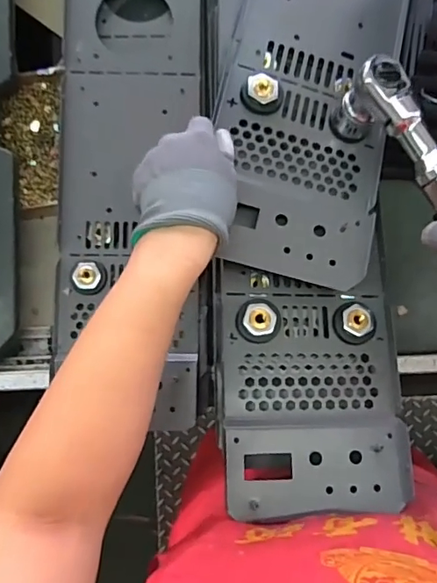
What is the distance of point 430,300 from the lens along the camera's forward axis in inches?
23.75

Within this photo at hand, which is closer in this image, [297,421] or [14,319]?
[297,421]

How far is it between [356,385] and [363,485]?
0.082 metres

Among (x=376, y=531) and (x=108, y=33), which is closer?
(x=376, y=531)

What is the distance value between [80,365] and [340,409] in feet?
0.736

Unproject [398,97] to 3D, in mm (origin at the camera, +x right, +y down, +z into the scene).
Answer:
(142, -150, 404)

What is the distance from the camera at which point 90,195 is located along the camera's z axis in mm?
586

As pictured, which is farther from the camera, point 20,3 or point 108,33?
point 20,3

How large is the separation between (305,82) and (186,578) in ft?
1.391

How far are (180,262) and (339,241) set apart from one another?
0.518ft

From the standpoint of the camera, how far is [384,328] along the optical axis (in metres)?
0.456

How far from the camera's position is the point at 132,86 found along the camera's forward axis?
602 mm

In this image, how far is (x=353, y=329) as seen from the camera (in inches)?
17.62

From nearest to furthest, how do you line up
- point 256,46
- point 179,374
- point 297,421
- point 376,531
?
point 376,531 < point 297,421 < point 256,46 < point 179,374

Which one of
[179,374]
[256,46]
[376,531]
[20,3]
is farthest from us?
[20,3]

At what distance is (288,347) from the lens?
0.449 metres

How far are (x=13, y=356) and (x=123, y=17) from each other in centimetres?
43.8

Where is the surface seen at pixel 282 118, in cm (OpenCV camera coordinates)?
(5.9, -15.6, 47.7)

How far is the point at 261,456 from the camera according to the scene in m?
0.412

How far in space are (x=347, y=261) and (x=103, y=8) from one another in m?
0.431

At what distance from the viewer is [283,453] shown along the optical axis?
41.4cm

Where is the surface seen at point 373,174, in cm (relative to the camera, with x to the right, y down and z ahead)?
(14.2, -10.6, 46.8)

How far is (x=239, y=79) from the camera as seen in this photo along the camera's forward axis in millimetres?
480
